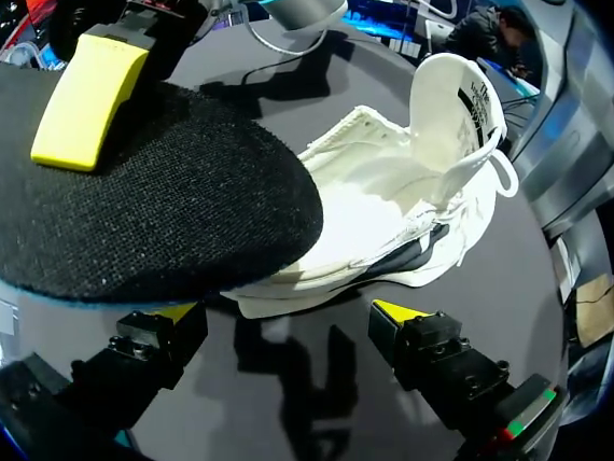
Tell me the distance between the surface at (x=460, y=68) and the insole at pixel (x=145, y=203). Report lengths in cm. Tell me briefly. About 12.7cm, straight-line.
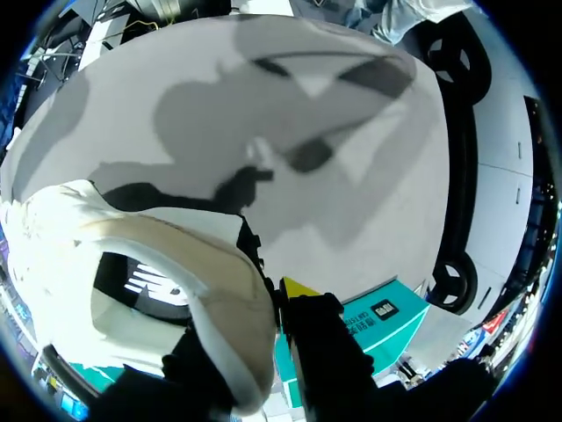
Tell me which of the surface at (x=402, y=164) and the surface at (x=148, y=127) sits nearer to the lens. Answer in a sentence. The surface at (x=148, y=127) is the nearer one.
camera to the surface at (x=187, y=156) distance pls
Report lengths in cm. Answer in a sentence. The surface at (x=187, y=156) sits about 23.5cm away.
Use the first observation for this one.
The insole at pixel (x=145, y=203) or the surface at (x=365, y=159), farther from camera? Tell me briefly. The surface at (x=365, y=159), by depth.
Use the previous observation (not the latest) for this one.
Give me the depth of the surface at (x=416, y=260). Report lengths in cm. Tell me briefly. Roughly 15.1cm.
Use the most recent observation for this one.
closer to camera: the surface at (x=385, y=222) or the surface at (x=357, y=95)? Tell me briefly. Going with the surface at (x=357, y=95).
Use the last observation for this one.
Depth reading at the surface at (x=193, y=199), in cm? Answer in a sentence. The camera is 25.1cm from the surface at (x=193, y=199).
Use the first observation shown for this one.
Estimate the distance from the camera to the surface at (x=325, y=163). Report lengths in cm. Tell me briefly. Close to 14.0cm.
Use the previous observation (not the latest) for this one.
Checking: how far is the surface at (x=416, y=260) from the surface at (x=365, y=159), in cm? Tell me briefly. About 8.0cm.
